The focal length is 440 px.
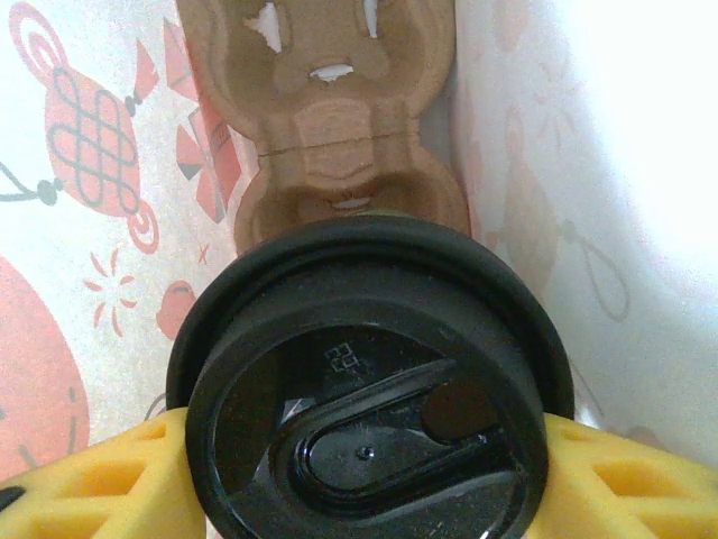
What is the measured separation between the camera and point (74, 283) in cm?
10.2

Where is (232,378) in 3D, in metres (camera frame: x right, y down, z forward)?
(-0.022, 0.018, 0.076)

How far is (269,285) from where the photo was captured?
0.289 ft

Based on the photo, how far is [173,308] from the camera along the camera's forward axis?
0.480 feet

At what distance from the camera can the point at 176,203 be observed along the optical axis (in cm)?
15.5

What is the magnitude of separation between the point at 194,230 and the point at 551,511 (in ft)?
0.473

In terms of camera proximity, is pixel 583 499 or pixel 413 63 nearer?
pixel 583 499

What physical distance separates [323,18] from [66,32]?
11.6 cm

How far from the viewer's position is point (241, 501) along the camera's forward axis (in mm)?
83

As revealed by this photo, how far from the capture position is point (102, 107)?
0.117 m

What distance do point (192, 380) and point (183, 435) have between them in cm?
1.7

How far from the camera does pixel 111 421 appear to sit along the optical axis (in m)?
0.111

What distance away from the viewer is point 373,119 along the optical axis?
18.8 cm

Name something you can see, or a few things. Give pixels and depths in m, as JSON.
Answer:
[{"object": "brown pulp cup carrier", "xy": [337, 125], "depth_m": 0.189}, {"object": "takeout coffee", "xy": [371, 393], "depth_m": 0.082}]

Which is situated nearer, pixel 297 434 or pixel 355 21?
pixel 297 434

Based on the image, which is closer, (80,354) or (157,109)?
(80,354)

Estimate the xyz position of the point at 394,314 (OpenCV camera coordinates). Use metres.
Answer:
(0.006, 0.007, 0.073)

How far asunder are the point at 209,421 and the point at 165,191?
9.7cm
